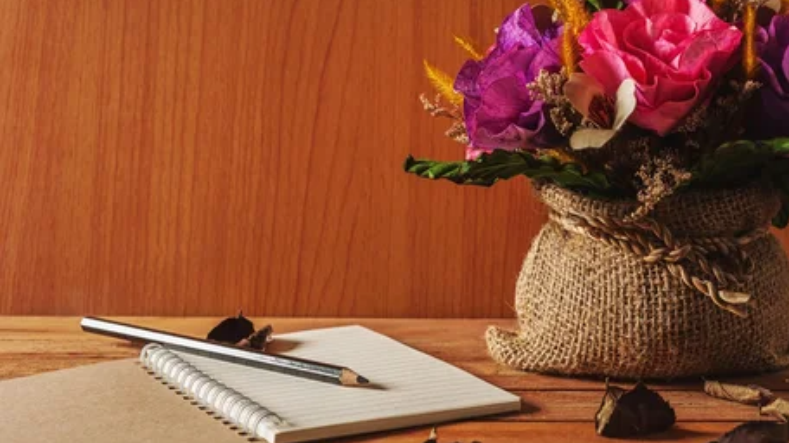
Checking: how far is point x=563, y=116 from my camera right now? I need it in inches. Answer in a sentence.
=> Point x=563, y=116 sits 37.4 in from the camera.
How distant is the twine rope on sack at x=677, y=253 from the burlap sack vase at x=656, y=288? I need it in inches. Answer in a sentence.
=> The estimated distance from the twine rope on sack at x=677, y=253 to the burlap sack vase at x=656, y=288 is 1.0 in.
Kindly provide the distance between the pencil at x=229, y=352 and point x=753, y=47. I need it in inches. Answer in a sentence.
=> distance from the pencil at x=229, y=352 to point x=753, y=47 is roughly 13.7 in
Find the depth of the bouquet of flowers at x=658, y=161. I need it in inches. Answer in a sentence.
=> Along the camera's viewing axis, the bouquet of flowers at x=658, y=161 is 37.1 in out.
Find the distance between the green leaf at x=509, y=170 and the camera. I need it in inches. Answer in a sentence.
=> From where the picture was taken, the green leaf at x=509, y=170 is about 39.0 in away.
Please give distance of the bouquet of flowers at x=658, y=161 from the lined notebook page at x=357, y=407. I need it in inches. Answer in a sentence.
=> The bouquet of flowers at x=658, y=161 and the lined notebook page at x=357, y=407 are 8.5 in apart.
